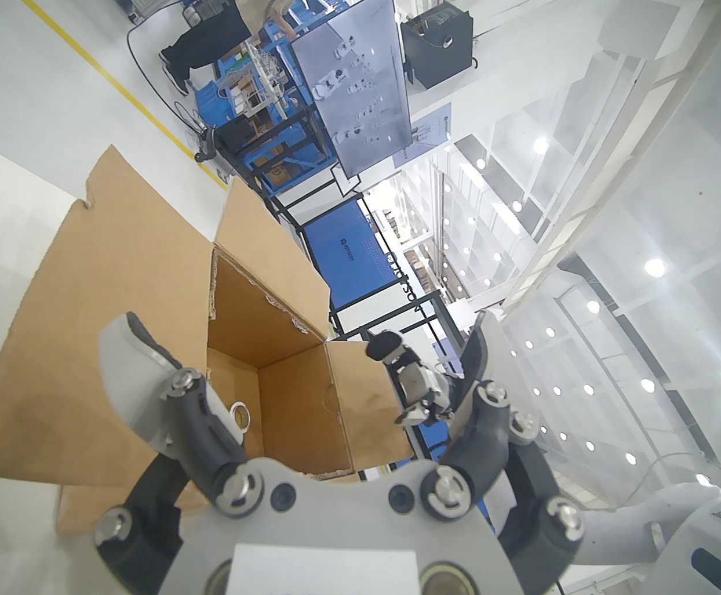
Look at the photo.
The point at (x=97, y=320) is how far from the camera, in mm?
Close to 135 millimetres.

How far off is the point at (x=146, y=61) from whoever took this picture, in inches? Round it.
Roughly 77 inches.

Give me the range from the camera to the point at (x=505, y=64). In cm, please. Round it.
Its depth is about 309 centimetres.

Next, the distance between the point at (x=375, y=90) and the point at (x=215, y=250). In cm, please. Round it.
About 269 centimetres.

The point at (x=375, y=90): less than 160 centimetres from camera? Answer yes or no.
no

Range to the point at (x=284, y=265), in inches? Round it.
Approximately 17 inches.

